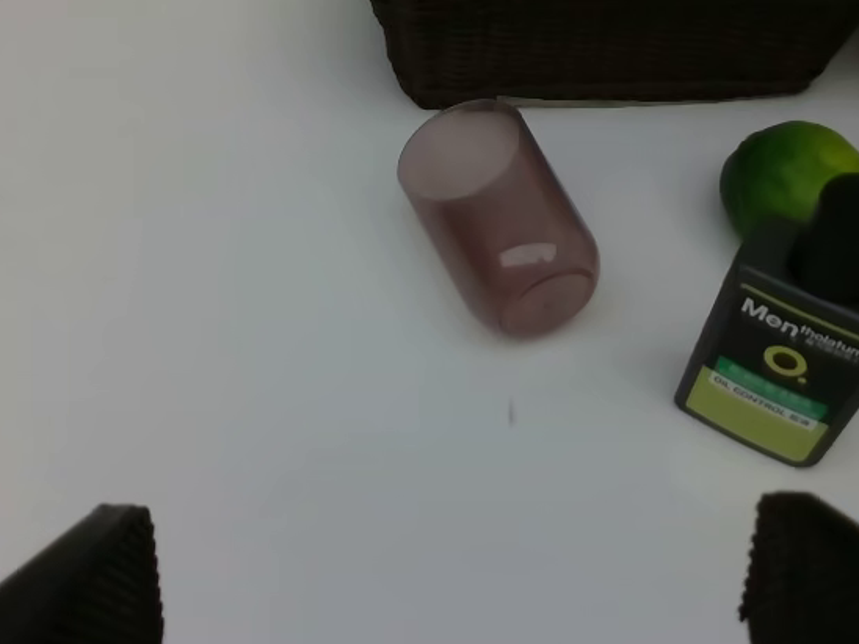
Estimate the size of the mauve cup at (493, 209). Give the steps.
Physical span: about 11.3 cm
Opposite edges: (437, 114), (561, 323)
Apparent span = sqrt((561 - 437)^2 + (323 - 114)^2) = 243 px
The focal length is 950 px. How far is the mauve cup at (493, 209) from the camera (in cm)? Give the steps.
Depth = focal length * physical span / apparent span = 950 * 11.3 / 243 = 44.2 cm
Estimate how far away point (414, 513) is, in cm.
39.2
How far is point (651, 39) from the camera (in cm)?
49.0
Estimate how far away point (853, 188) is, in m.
0.319
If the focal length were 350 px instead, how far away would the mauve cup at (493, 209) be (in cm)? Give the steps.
Depth = focal length * physical span / apparent span = 350 * 11.3 / 243 = 16.3 cm
